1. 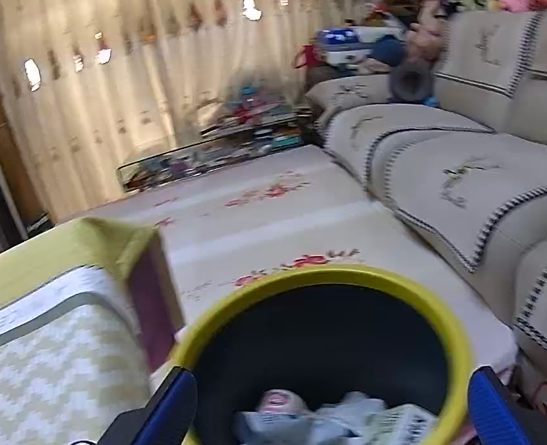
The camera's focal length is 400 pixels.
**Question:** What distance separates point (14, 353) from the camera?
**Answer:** around 0.279 m

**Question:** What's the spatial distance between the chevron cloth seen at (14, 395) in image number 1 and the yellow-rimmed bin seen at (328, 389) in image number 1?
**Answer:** around 0.316 m

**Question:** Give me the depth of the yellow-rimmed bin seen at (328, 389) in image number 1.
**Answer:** around 0.399 m

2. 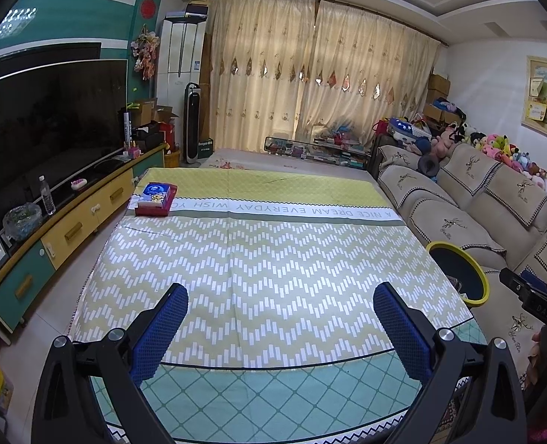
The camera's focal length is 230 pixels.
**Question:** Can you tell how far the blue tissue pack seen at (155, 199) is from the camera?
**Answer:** around 0.395 m

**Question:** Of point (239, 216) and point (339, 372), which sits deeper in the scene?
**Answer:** point (239, 216)

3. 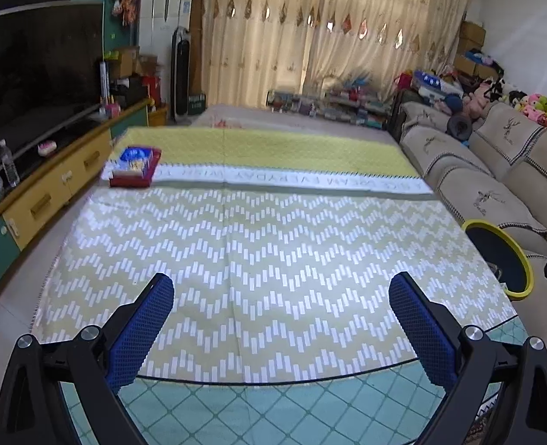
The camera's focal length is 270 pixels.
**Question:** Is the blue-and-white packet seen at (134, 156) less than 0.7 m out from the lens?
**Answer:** yes

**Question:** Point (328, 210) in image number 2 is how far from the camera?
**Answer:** around 0.491 m

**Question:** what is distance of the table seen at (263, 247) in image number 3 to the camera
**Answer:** around 0.307 m

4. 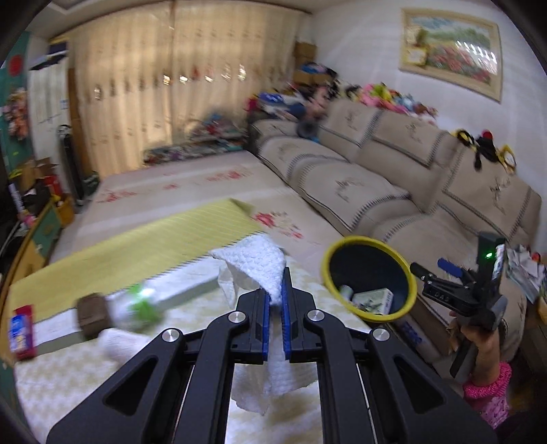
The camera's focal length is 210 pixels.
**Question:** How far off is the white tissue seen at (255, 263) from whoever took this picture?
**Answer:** around 0.120 m

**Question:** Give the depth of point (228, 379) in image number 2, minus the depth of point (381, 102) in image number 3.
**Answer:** -2.255 m

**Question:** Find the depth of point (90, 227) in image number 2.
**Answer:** around 1.196 m

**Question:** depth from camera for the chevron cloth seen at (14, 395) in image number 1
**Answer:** around 0.232 m

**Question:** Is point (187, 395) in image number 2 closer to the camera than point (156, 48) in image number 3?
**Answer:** yes

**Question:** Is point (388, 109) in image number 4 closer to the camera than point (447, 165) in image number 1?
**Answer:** no

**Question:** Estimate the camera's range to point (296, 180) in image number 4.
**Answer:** around 1.566 m

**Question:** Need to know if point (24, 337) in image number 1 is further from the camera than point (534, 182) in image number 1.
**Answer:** no

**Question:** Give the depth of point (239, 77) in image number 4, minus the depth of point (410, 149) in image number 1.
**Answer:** 0.920 m

